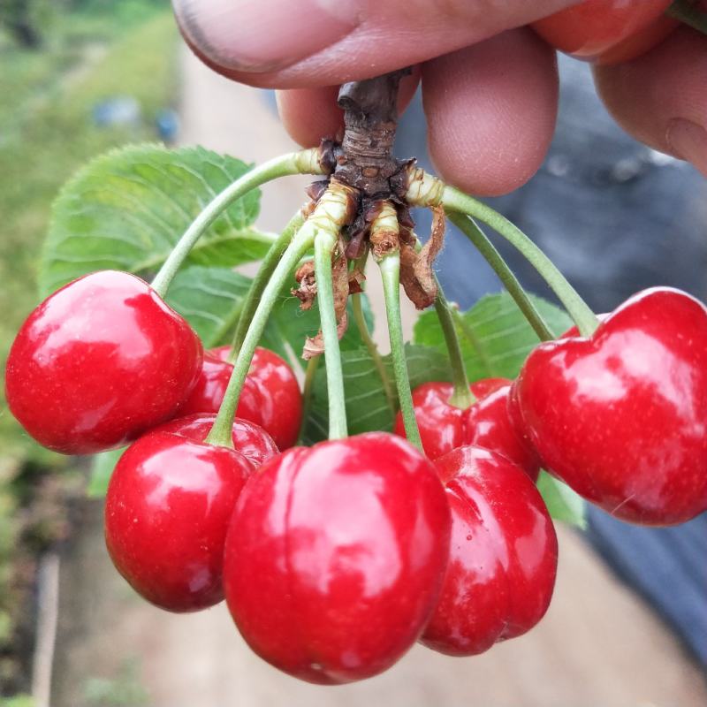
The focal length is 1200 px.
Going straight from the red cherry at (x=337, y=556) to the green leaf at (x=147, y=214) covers 70 mm.
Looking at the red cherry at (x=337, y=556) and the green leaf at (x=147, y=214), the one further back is the green leaf.
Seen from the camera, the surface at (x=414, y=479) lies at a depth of 123 mm.
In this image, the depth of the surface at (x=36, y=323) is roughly 137 mm.
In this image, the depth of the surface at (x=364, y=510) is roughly 120 mm.
